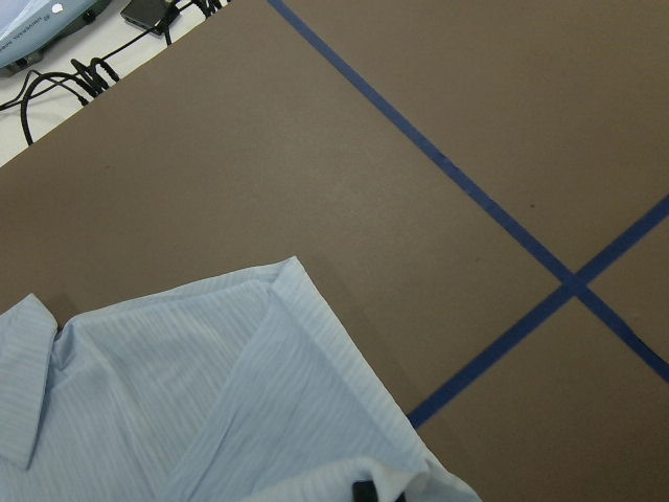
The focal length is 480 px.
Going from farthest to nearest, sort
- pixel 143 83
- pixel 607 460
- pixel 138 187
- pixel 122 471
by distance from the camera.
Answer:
pixel 143 83, pixel 138 187, pixel 122 471, pixel 607 460

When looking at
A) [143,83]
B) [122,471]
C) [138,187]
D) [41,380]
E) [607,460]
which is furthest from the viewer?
[143,83]

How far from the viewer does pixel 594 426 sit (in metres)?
0.281

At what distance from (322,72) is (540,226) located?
22.4 centimetres

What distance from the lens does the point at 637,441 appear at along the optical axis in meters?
0.274

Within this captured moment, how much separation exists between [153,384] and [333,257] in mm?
156

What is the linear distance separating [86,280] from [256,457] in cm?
20.1

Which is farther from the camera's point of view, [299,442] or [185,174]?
[185,174]

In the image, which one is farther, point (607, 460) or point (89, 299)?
point (89, 299)

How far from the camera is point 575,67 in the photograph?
1.224ft

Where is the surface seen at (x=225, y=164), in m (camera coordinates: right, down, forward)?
(-0.092, -0.071, 0.404)

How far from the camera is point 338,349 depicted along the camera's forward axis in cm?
32.4

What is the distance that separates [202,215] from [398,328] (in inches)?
7.16

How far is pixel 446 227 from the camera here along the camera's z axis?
13.58 inches

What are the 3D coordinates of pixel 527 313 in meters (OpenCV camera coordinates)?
(0.123, 0.041, 0.312)

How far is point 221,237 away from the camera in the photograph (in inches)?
14.91

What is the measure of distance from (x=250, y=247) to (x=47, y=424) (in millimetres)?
192

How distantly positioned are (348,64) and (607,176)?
0.737 feet

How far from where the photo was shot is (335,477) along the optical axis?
0.754ft

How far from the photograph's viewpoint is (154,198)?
405mm

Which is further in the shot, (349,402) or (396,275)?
(396,275)

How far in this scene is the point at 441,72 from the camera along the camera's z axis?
1.300ft

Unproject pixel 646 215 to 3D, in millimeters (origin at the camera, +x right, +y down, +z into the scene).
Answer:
(206, -22, 320)
